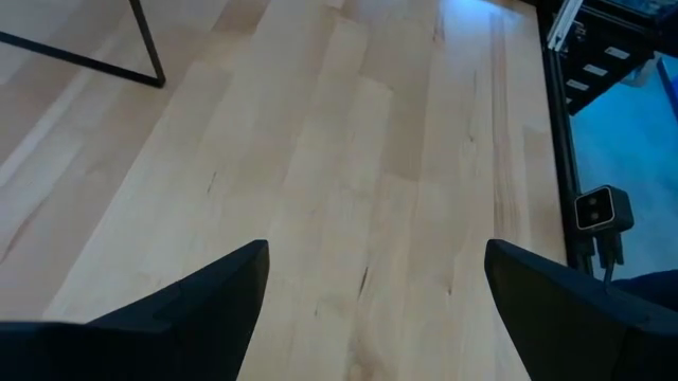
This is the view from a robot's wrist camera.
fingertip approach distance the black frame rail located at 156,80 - 0.283 metres
